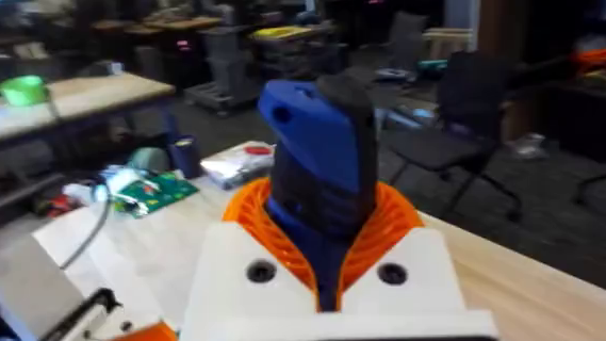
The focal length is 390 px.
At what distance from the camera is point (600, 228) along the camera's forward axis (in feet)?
6.50

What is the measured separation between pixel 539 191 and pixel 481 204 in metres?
0.41

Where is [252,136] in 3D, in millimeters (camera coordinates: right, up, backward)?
(-441, 298, -3467)

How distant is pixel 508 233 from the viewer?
1999mm

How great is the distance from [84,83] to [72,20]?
10.031 feet

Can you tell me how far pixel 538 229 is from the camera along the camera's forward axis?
201.6 centimetres

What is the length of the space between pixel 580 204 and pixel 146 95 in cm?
256.5

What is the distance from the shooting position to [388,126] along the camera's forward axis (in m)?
3.36

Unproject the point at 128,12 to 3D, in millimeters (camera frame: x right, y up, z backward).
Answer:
(-2262, 2056, -5107)

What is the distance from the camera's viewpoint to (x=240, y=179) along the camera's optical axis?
1.01 metres

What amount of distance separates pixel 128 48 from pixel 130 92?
9.729 ft

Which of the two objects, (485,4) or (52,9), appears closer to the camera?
(485,4)

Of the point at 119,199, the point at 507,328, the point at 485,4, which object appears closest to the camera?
the point at 507,328

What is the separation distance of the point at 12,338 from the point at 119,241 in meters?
0.52

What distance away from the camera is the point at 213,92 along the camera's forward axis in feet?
14.16

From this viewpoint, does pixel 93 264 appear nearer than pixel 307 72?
Yes

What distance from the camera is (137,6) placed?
5.05 m

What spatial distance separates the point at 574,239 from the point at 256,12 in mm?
3941

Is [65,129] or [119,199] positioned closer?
[119,199]

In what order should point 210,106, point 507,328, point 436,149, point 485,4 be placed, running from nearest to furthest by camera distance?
point 507,328
point 436,149
point 485,4
point 210,106

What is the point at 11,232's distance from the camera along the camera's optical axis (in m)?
0.36

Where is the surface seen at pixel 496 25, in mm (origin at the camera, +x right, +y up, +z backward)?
(1263, 949, -2487)

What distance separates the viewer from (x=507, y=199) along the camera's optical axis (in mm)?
2274
